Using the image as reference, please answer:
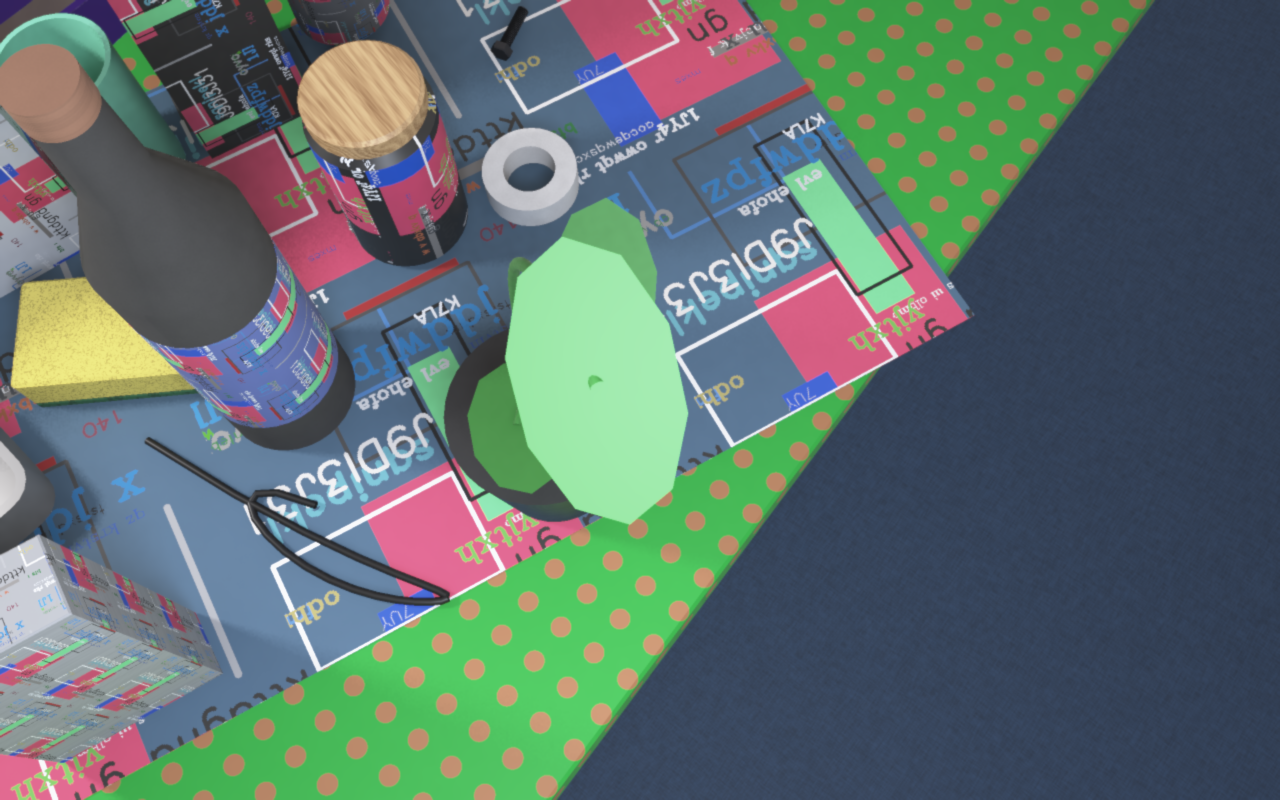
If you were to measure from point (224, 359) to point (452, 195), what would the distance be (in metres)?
0.183

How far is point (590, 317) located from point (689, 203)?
0.453m

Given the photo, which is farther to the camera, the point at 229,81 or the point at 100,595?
the point at 229,81

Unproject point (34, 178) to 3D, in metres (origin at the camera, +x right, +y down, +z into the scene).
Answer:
(-0.338, -0.123, 0.663)

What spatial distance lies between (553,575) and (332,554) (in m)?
0.124

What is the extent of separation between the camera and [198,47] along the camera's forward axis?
26.44 inches

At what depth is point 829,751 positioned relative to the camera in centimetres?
143.1

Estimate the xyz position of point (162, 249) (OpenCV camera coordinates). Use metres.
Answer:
(-0.196, -0.062, 0.489)

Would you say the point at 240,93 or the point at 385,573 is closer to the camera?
the point at 385,573

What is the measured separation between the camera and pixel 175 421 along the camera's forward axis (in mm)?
693

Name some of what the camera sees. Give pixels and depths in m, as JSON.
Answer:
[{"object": "jar", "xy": [384, 151], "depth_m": 0.610}]

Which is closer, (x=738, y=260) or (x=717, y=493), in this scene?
(x=717, y=493)

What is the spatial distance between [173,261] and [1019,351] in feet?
4.326

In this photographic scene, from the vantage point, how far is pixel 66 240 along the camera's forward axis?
2.354 feet

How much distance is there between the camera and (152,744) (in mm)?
629

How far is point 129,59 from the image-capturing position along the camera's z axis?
78.5cm

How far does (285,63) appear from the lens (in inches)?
28.25

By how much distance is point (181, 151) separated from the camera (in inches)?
29.54
